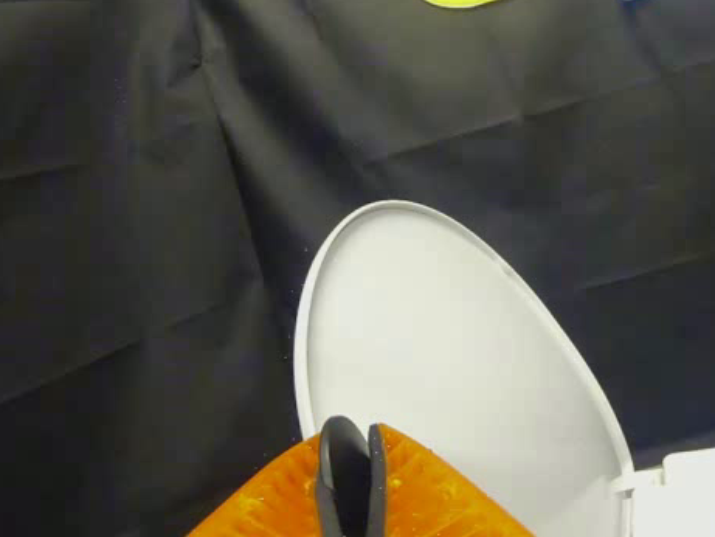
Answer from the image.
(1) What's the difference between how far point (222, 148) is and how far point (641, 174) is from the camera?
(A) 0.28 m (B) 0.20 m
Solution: (B) 0.20 m
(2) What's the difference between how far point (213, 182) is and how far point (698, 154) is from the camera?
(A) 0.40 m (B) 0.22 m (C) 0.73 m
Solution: (B) 0.22 m
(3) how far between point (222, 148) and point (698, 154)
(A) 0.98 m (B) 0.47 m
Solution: (A) 0.98 m
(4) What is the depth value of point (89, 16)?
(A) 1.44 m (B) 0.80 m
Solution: (B) 0.80 m
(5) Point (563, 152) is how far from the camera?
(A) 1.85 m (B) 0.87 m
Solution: (B) 0.87 m
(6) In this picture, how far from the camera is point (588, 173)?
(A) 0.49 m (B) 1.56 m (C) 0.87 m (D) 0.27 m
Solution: (C) 0.87 m
